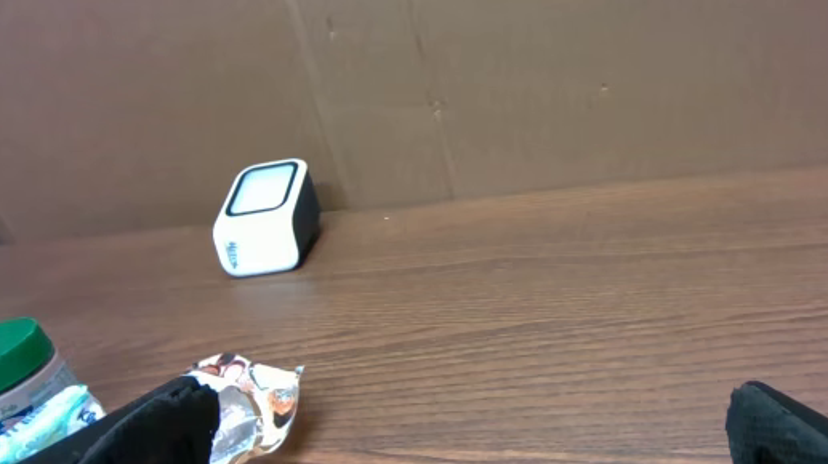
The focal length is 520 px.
**Question:** What is the depth gap between the gripper fingertips and the jar at (23, 375), along the approach direction only? No need to be exact. Spell it out.
**Answer:** one hundred ninety-seven millimetres

**Question:** My fingers vs the jar at (23, 375): how far apart, left to right? No need to be exact. Spell it out.
**Answer:** three hundred eleven millimetres left

